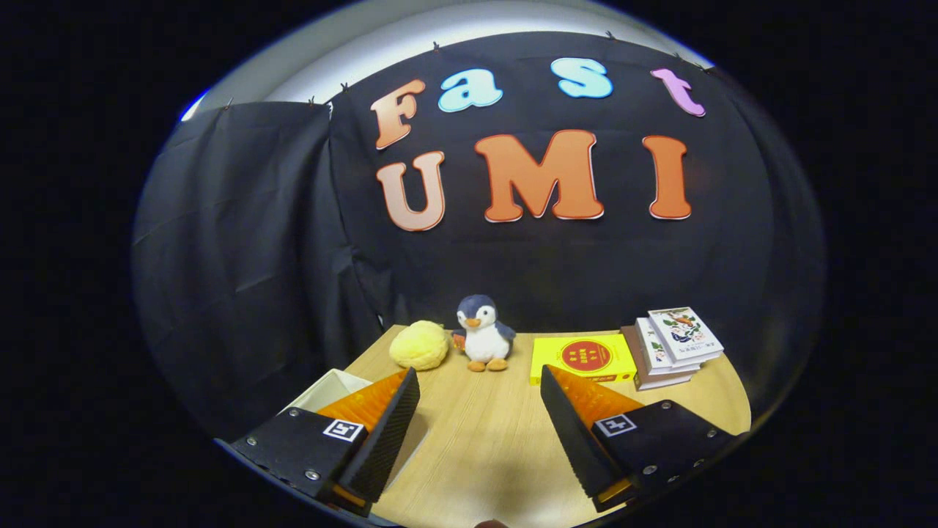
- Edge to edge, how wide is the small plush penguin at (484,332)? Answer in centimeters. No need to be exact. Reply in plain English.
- The physical width of the small plush penguin at (484,332) comes out to 12 cm.
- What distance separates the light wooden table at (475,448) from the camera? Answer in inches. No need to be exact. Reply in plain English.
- The light wooden table at (475,448) appears at a camera distance of 14 in.
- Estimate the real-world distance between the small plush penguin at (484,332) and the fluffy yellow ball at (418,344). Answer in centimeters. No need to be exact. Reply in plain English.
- Going straight from the small plush penguin at (484,332) to the fluffy yellow ball at (418,344) covers 18 cm.
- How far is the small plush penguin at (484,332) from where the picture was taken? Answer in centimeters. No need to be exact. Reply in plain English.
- Relative to the camera, the small plush penguin at (484,332) sits at a depth of 60 cm.
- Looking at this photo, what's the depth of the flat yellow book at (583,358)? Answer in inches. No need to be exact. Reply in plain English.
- The flat yellow book at (583,358) is at a depth of 20 in.
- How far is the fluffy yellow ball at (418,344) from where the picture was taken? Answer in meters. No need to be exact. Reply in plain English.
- Measured from the camera, the fluffy yellow ball at (418,344) is 0.60 m away.
